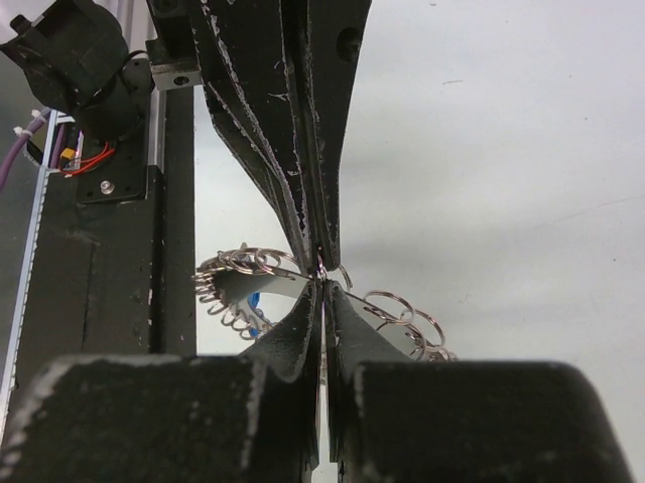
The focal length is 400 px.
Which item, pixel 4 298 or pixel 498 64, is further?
pixel 498 64

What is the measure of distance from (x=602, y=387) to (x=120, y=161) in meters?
0.522

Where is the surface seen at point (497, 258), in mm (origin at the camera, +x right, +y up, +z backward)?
(169, -14, -391)

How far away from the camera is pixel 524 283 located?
15.00 inches

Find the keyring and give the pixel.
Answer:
(240, 279)

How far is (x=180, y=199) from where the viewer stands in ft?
1.391

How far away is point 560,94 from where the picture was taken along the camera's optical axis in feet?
1.546

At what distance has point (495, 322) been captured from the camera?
0.366 m

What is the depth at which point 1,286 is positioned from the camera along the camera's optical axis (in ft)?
1.245

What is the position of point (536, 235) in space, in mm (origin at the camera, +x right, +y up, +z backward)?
(214, 8, -400)

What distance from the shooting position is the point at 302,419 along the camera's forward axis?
51 millimetres

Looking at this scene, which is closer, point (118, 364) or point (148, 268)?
point (118, 364)

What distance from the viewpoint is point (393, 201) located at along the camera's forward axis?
1.362 ft

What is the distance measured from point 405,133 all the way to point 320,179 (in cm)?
33.8

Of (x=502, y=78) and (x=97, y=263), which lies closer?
(x=97, y=263)

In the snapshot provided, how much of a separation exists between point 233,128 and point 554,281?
0.349 m

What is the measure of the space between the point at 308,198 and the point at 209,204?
296 mm

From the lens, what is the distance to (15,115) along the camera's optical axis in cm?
46.5
